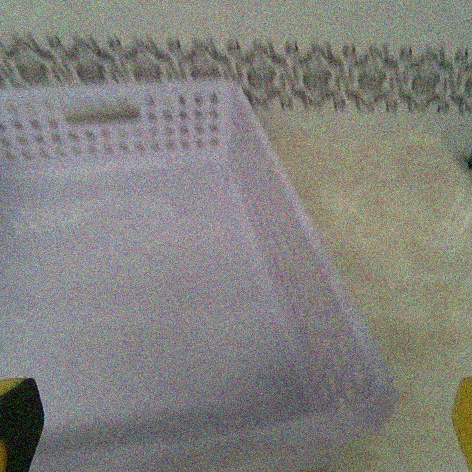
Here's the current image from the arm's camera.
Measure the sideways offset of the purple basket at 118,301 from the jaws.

left by 9.0 centimeters

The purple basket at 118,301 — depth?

about 29.8 centimeters

